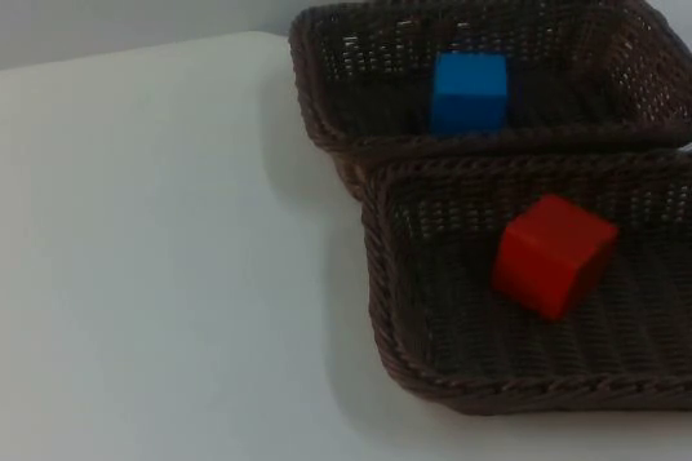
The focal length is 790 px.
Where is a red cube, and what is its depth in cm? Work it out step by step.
Pixel: (553, 253)
Opposite edges: (524, 305), (577, 207)
Apparent size = sqrt((577 - 524)**2 + (305 - 207)**2) = 111 px
Real size ~ 6.6 cm
Depth = focal length * real size / apparent size = 790 * 6.6 / 111 = 47.0 cm
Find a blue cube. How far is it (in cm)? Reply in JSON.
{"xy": [469, 91], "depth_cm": 56.0}
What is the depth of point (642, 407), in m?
0.427
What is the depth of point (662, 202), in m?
0.525
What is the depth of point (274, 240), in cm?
56.5
